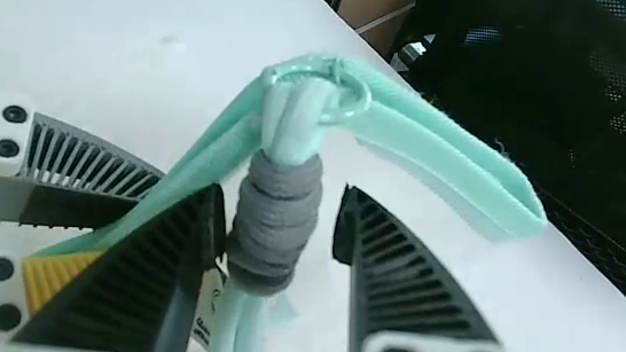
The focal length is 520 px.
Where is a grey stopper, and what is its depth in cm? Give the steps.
Position in the image: (275, 220)
Edges: (236, 213), (312, 231)
Apparent span = √((312 - 236)² + (231 - 213)²) = 78 px
Physical span ≈ 1.9 cm
Distance from the camera = focal length × physical span / apparent span = 520 × 1.9 / 78 = 12.7 cm
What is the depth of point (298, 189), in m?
0.12
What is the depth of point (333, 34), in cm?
52.3
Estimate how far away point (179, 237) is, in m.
0.11
